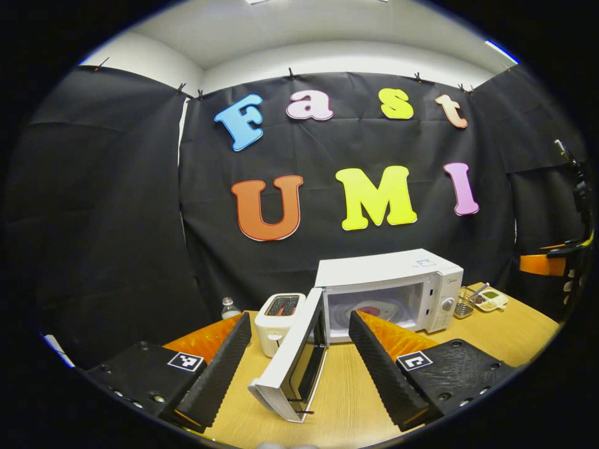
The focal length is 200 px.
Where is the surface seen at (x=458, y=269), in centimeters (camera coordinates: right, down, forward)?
(40.5, 12.8, 37.8)

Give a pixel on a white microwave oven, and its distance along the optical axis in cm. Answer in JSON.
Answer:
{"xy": [400, 284], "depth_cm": 42.0}

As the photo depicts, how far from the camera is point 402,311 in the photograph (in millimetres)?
512

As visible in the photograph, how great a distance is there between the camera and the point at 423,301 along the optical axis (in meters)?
0.420

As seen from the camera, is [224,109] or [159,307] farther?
[224,109]

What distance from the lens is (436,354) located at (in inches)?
2.31

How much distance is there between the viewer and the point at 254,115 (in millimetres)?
802

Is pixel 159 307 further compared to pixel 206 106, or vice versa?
pixel 206 106

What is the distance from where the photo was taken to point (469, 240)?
70.0 centimetres

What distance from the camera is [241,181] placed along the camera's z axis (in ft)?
2.629

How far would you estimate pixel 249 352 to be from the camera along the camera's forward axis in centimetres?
45.9

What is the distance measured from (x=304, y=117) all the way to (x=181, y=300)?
1064mm

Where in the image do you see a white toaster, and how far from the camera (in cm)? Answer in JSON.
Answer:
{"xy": [279, 320], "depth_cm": 42.9}

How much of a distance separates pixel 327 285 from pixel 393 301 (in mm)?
302

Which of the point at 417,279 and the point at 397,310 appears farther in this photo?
the point at 397,310

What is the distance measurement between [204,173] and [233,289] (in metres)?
0.597

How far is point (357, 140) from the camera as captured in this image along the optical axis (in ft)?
2.604

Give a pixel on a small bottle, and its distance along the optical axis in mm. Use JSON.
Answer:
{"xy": [228, 308], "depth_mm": 475}

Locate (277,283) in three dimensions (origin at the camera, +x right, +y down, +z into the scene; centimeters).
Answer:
(-8.9, 27.3, 77.9)

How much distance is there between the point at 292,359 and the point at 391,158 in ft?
2.930
